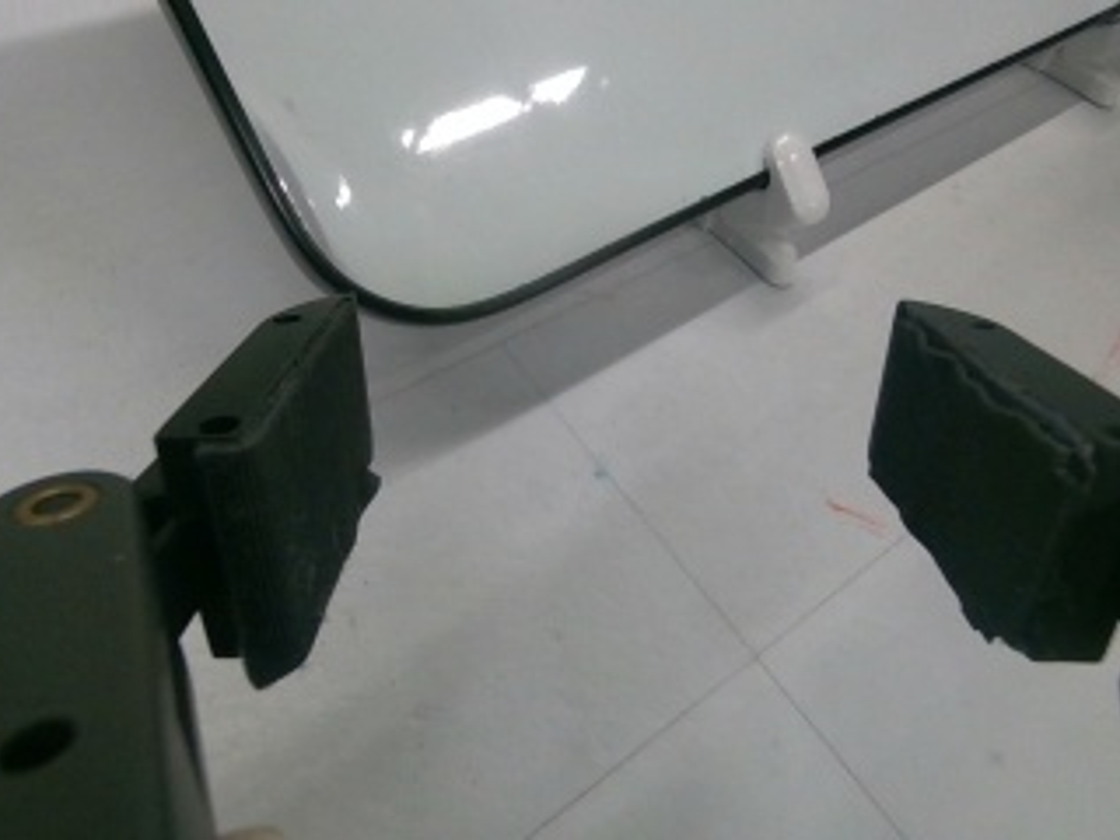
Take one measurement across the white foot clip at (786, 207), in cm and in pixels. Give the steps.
Physical size ~ 3.2 cm
Endpoints: (742, 260), (819, 169)
Apparent size = sqrt((819 - 742)**2 + (260 - 169)**2) = 119 px
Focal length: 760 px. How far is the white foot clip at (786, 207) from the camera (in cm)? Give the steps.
Distance from the camera = focal length * physical size / apparent size = 760 * 3.2 / 119 = 20.4 cm
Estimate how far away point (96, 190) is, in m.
0.201
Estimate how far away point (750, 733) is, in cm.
14.1
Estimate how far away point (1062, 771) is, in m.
0.142
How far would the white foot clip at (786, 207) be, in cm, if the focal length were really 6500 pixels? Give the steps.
Distance from the camera = focal length * physical size / apparent size = 6500 * 3.2 / 119 = 174.8 cm
